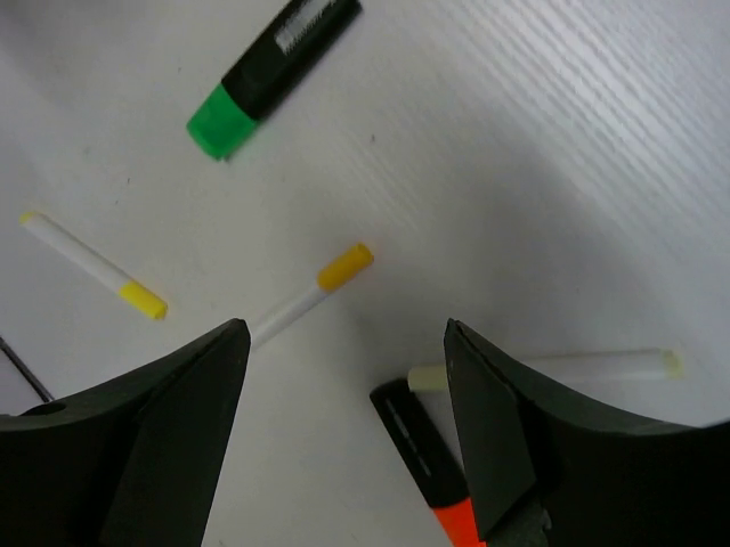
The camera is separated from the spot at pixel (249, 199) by 24.7cm.
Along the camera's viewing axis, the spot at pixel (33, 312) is 34.2cm out.
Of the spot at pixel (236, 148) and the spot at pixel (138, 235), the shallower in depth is the spot at pixel (236, 148).
